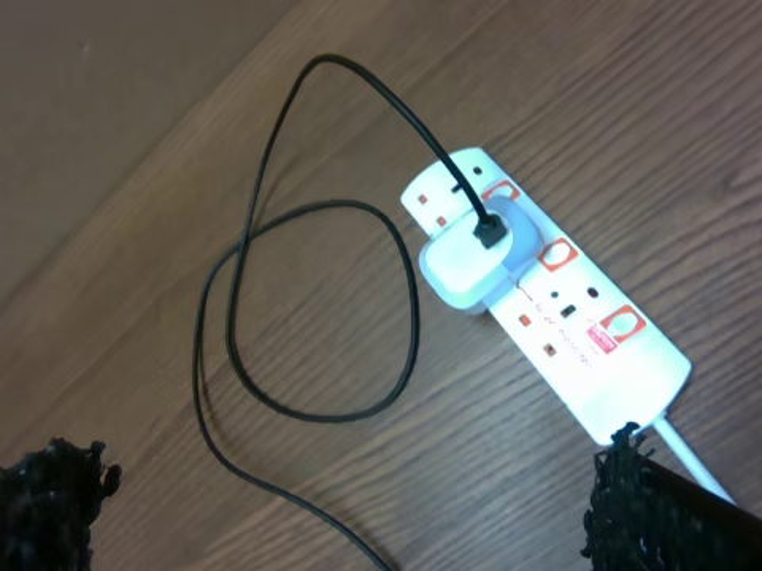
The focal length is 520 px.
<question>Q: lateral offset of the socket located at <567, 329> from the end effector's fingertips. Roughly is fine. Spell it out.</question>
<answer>right: one hundred twenty-four millimetres</answer>
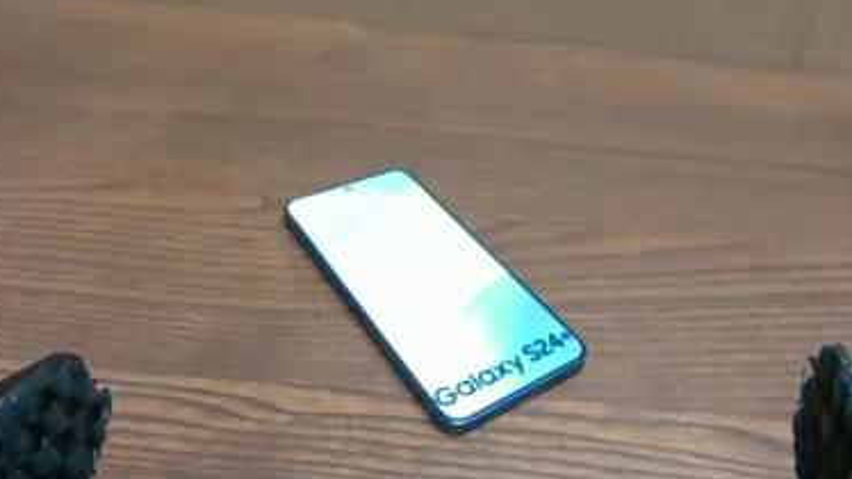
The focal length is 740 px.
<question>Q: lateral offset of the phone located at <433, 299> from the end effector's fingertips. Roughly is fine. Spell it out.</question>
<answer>left: twelve millimetres</answer>
